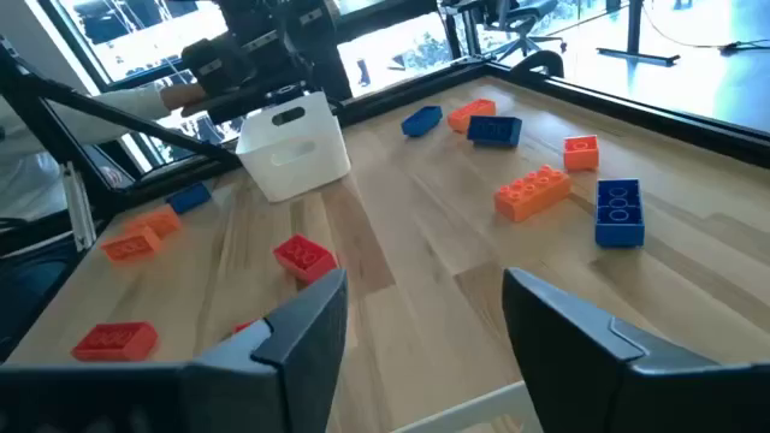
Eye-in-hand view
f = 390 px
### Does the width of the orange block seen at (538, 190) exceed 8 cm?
Nope

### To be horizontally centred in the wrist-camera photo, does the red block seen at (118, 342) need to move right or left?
right

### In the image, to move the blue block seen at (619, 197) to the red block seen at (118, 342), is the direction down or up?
down

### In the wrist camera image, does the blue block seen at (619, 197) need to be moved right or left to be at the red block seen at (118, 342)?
left

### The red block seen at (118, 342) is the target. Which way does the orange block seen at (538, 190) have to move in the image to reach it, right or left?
left

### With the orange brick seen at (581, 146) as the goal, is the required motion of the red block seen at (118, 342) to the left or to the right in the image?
right

